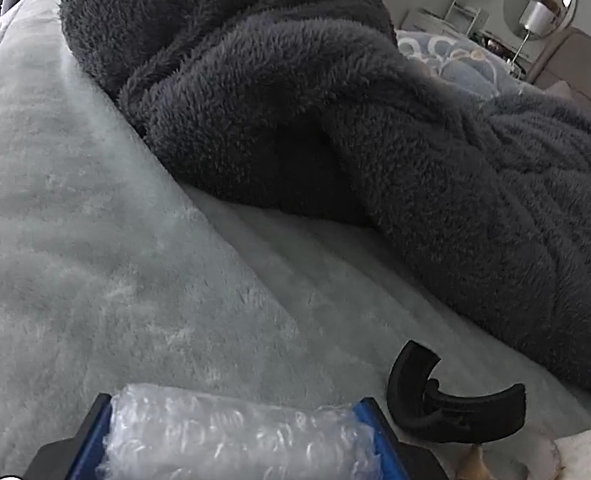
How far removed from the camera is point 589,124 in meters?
0.394

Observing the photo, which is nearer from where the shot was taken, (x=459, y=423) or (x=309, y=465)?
(x=309, y=465)

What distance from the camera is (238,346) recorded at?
0.519 feet

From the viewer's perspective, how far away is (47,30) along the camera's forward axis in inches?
14.90

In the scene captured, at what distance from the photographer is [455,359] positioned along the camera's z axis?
0.766 ft

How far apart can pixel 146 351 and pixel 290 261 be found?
0.364 ft

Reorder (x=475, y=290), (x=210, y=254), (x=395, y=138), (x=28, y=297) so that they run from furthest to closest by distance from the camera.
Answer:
(x=475, y=290)
(x=395, y=138)
(x=210, y=254)
(x=28, y=297)

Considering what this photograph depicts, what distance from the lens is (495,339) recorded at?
278mm

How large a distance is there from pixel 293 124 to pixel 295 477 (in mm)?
176

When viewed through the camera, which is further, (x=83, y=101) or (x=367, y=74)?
(x=83, y=101)

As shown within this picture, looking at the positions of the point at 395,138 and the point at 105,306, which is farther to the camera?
the point at 395,138

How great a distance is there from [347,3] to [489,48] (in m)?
2.145

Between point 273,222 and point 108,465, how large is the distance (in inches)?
7.58

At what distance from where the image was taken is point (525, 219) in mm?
271

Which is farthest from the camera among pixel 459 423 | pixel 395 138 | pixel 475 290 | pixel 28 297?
pixel 475 290

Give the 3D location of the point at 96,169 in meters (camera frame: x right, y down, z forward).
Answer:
(-0.104, -0.040, 0.214)

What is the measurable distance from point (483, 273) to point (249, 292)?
0.501ft

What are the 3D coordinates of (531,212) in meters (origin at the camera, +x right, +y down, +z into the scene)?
(0.173, -0.024, 0.289)

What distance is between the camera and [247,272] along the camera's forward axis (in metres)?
0.187

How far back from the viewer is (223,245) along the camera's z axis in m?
0.193

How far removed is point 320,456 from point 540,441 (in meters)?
0.153

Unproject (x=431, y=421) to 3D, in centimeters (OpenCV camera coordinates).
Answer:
(5.6, 7.0, 15.8)

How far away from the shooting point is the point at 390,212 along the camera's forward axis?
0.242 m
